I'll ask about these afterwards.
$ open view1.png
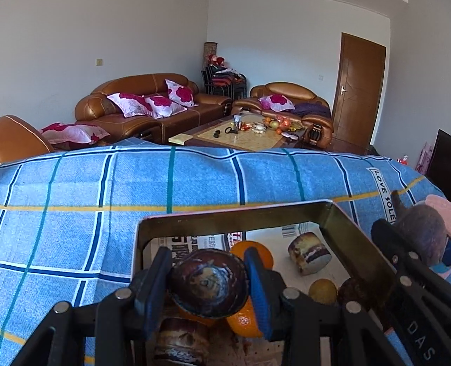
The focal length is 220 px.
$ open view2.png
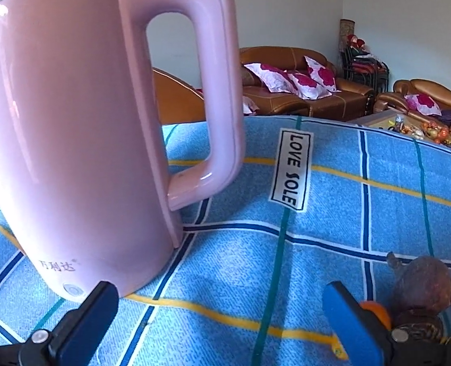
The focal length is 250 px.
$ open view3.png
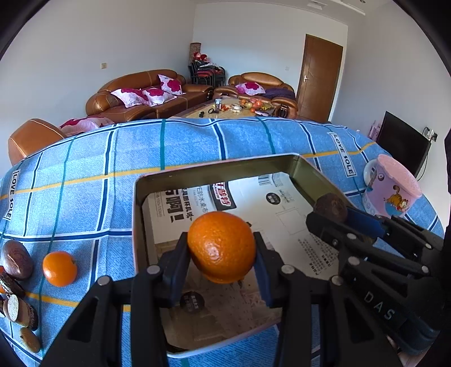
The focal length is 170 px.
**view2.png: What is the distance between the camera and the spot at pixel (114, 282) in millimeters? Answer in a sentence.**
Seen from the camera, the spot at pixel (114, 282) lies at a depth of 146 mm.

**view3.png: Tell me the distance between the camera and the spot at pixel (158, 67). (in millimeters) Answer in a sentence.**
By my estimate, the spot at pixel (158, 67) is 2460 mm from the camera.

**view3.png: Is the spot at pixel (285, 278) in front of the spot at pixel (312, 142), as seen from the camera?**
yes

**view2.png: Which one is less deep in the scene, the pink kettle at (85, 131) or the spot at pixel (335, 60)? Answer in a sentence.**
Checking the pink kettle at (85, 131) against the spot at pixel (335, 60), the one with less depth is the pink kettle at (85, 131).

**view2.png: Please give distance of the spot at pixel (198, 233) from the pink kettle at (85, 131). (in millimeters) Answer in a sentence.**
The distance separating the spot at pixel (198, 233) and the pink kettle at (85, 131) is roughly 129 mm.

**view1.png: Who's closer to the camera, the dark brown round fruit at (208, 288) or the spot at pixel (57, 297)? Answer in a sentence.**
Between the dark brown round fruit at (208, 288) and the spot at pixel (57, 297), the one that comes first in depth is the dark brown round fruit at (208, 288).

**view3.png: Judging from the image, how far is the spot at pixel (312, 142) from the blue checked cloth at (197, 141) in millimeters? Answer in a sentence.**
A straight line from the spot at pixel (312, 142) to the blue checked cloth at (197, 141) would be 192 mm long.

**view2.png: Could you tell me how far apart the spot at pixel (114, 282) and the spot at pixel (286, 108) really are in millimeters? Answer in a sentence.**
The straight-line distance between the spot at pixel (114, 282) and the spot at pixel (286, 108) is 1818 mm.

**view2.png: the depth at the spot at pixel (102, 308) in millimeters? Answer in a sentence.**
The z-distance from the camera to the spot at pixel (102, 308) is 84 mm.

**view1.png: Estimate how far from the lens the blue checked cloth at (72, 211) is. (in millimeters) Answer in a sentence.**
From the lens, the blue checked cloth at (72, 211) is about 193 mm away.

